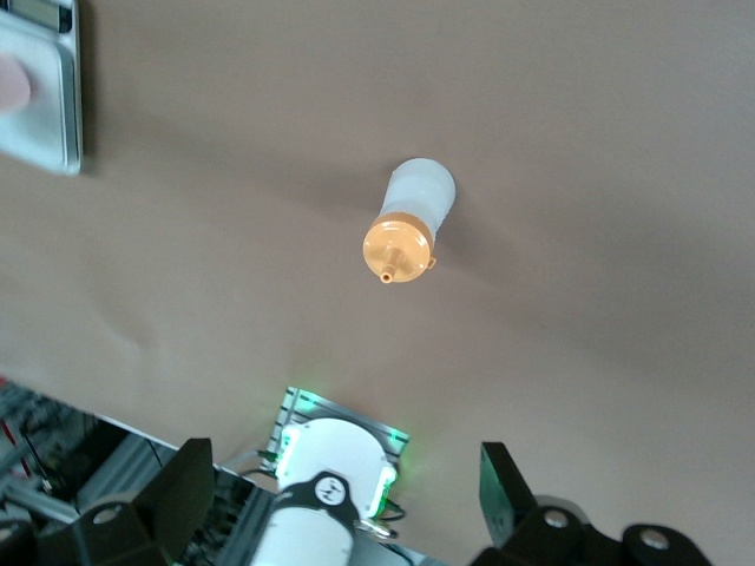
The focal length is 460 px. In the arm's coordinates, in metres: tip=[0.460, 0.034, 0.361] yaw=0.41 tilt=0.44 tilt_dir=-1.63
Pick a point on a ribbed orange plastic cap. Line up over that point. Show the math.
Ribbed orange plastic cap: pixel (396, 250)
Spot straight below the gripper: (420, 229)
Offset right in the image ≈ -0.016 m
Offset up in the image ≈ -0.014 m
Image right, in the arm's axes = (cos(yaw), sin(yaw)) = (cos(0.41), sin(0.41)) = (0.917, 0.399)
Image up, in the arm's axes = (-sin(yaw), cos(yaw)) = (-0.399, 0.917)
Move = offset right * image right + offset up * image up = -0.016 * (0.917, 0.399) + (-0.014) * (-0.399, 0.917) = (-0.009, -0.019) m
Goal = tip + move = (0.460, 0.034) + (-0.009, -0.019) = (0.451, 0.015) m
Distance to move = sqrt((-0.009)^2 + (-0.019)^2) = 0.021 m
Lined up before the move (within 0.02 m)? 0.021 >= 0.02, so no
